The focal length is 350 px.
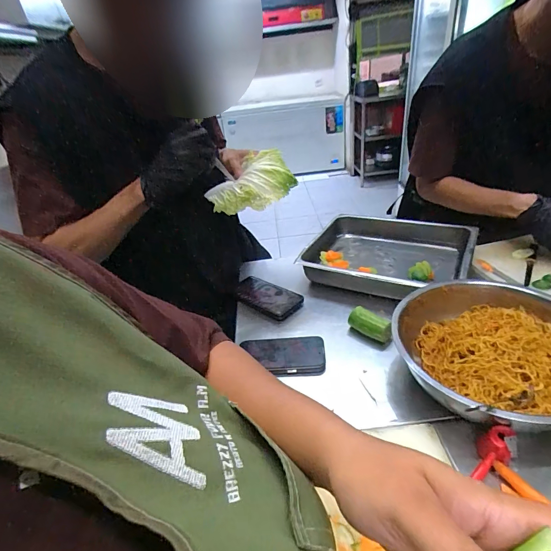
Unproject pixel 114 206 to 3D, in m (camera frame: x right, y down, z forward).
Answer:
(-0.268, -0.115, 0.575)

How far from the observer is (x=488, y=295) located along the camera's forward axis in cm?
56.7

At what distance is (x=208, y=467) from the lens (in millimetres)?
176

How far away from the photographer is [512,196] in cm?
75.0

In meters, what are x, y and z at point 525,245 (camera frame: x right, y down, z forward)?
(0.542, -0.065, 0.753)

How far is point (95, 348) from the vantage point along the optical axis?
0.183 metres

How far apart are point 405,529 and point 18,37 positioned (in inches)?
93.62

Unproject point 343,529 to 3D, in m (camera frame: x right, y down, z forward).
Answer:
(0.071, 0.266, 0.363)

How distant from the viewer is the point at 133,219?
582 millimetres

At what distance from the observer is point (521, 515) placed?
5.78 inches

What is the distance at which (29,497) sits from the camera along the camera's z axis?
0.139m

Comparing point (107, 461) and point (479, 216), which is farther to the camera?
point (479, 216)

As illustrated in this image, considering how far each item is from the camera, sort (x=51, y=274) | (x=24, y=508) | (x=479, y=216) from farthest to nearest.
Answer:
(x=479, y=216) → (x=51, y=274) → (x=24, y=508)

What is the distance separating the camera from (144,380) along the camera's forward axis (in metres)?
0.193

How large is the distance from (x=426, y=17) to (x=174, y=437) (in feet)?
9.025

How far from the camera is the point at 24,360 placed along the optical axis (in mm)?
159

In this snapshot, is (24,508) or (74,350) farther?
(74,350)

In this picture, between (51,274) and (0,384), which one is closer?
(0,384)

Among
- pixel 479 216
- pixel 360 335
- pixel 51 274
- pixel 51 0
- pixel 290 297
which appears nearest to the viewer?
pixel 51 274

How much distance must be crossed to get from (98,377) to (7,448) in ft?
0.149

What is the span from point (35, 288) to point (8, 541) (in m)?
0.107

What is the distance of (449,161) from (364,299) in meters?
0.565

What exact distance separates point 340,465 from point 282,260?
2.311ft
